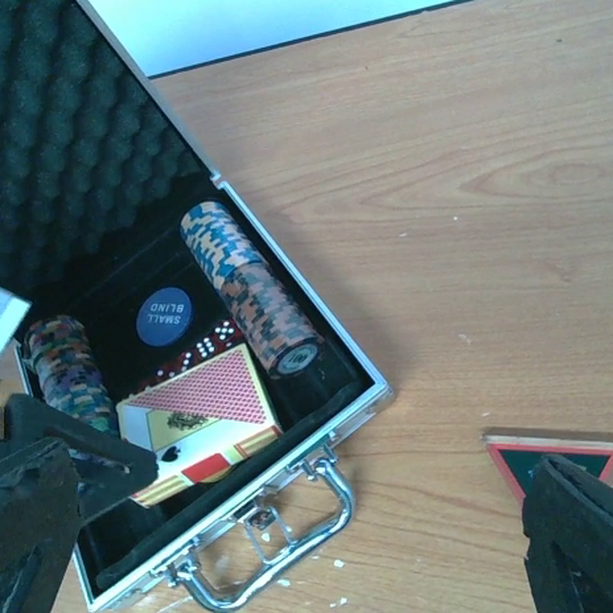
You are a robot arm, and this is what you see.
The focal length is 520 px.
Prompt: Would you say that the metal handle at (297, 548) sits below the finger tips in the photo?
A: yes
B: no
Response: A: yes

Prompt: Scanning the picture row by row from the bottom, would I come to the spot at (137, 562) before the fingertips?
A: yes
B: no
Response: A: yes

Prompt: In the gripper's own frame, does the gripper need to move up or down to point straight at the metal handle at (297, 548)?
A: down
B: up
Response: A: down

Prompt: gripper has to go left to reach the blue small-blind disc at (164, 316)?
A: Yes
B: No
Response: A: Yes

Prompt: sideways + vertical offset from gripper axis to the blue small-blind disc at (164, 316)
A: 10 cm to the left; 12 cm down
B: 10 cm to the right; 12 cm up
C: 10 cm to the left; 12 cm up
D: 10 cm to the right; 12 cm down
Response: A: 10 cm to the left; 12 cm down

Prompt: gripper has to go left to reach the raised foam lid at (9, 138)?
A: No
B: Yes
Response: B: Yes

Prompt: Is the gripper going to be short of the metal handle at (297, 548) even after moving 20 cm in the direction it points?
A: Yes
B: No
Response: B: No

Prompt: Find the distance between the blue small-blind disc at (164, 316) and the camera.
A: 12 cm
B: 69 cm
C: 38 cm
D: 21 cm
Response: C: 38 cm

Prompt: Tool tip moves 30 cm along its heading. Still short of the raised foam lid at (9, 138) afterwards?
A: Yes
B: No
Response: B: No

